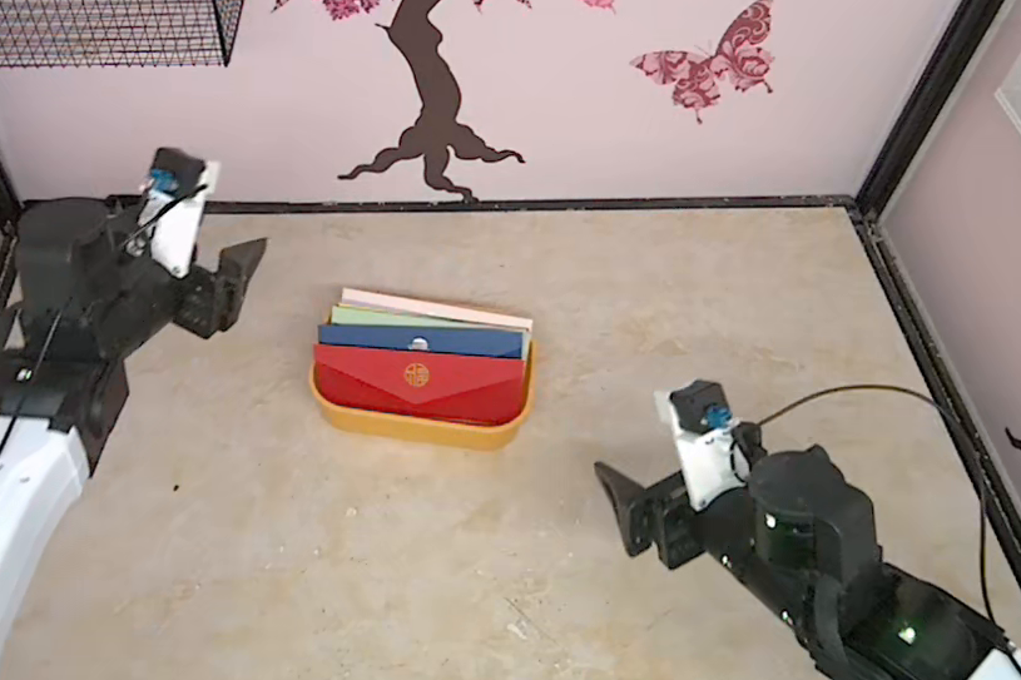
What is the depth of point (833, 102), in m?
1.163
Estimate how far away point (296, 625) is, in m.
0.884
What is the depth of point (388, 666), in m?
0.856
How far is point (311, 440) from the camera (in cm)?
101.1
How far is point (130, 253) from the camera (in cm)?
71.3
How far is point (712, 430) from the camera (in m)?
0.646
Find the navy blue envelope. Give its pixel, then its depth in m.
(462, 342), 0.985 m
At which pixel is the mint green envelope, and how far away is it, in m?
(343, 314), 1.026 m
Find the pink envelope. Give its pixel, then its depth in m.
(393, 304), 1.048 m
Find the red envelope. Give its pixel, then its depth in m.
(395, 382), 0.948 m
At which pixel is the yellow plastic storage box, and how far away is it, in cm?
(358, 418), 95.9 cm
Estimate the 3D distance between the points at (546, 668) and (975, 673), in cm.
40.2
